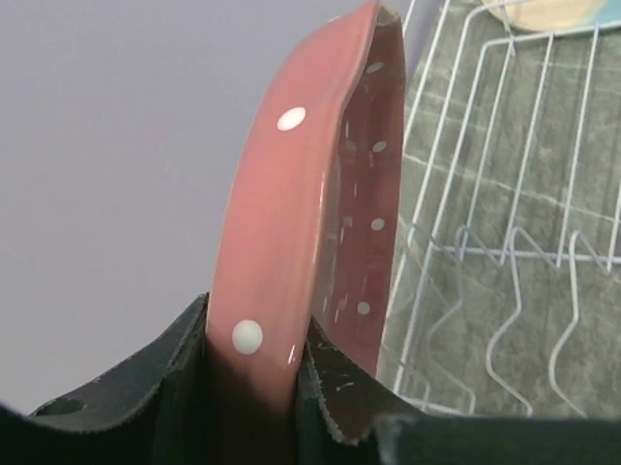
Input: Compared with the spot at pixel column 447, row 135, is the spot at pixel column 111, row 355 farther from the camera? Answer yes or no.
Output: No
Input: Check whether the spot at pixel column 164, row 297 lies at a greater depth than the spot at pixel column 73, row 322. Answer yes or no.
Output: Yes
Input: For the log: distance between the spot at pixel column 284, row 212 and the spot at pixel column 73, row 322? (Unit: inches) Reply in plain English.
Output: The spot at pixel column 73, row 322 lies at a distance from the spot at pixel column 284, row 212 of about 8.2in.
Input: How far away from the viewer does the spot at pixel column 166, row 383 sit? (Unit: inches) Reply in plain English.
Output: From where the picture was taken, the spot at pixel column 166, row 383 is about 3.4in away.
Input: Can you tell how far the spot at pixel column 284, row 212 is from the camera? (Unit: inches) Reply in plain English.
Output: Looking through the camera, the spot at pixel column 284, row 212 is about 4.2in away.
Input: How far from the camera would you say the spot at pixel column 273, row 147 is? (Unit: inches) Reply in plain English.
Output: The spot at pixel column 273, row 147 is at a depth of 4.4in.
